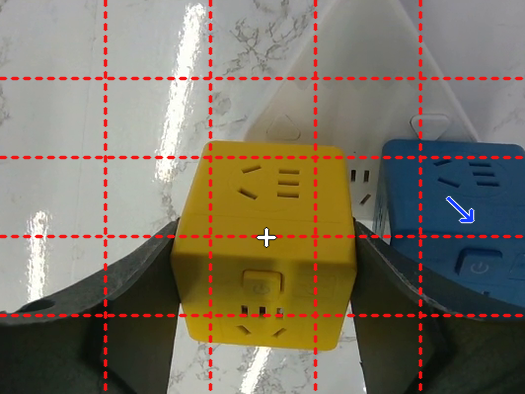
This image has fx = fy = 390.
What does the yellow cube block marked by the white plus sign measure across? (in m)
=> ~0.057 metres
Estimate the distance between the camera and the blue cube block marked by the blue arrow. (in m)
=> ~0.129 metres
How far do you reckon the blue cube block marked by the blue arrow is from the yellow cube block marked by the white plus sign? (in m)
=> ~0.069 metres
